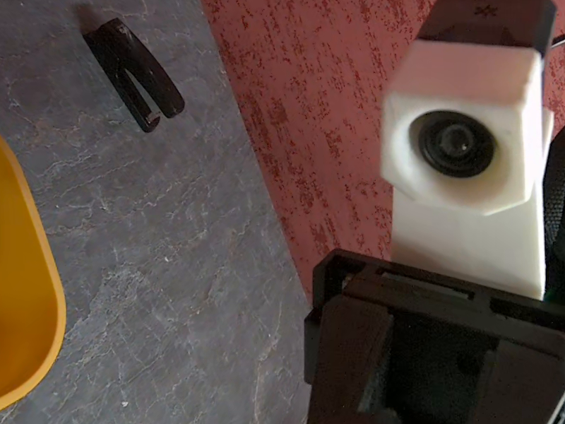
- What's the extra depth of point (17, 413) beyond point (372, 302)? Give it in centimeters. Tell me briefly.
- Around 20.2 centimetres deeper.
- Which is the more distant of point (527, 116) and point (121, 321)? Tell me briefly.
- Probably point (121, 321).
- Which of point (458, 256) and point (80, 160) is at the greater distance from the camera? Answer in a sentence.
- Point (80, 160) is the farther one.
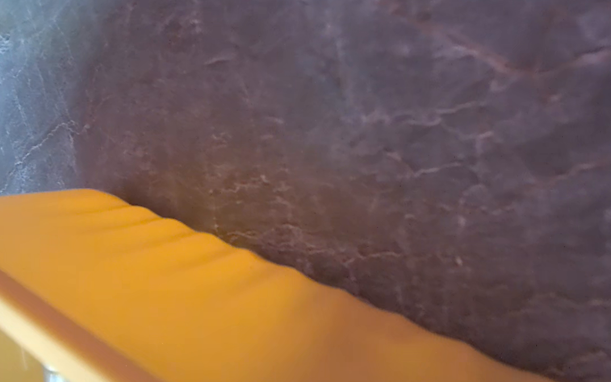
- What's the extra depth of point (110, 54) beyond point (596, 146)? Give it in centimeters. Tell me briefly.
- Around 7.0 centimetres deeper.
